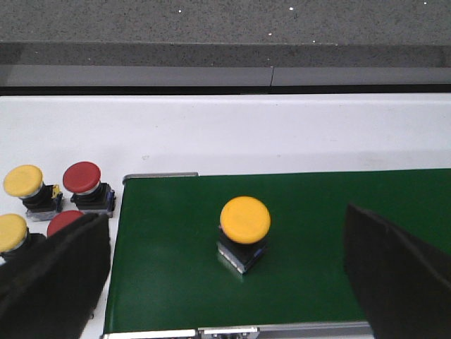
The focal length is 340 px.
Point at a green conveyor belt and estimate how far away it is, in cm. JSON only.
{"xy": [171, 284], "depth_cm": 30.4}
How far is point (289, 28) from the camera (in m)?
0.472
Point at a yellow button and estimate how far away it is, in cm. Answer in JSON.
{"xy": [244, 215], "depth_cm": 27.8}
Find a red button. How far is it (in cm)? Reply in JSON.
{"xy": [82, 176], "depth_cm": 35.6}
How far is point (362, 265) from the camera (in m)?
0.101
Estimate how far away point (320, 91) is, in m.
0.541
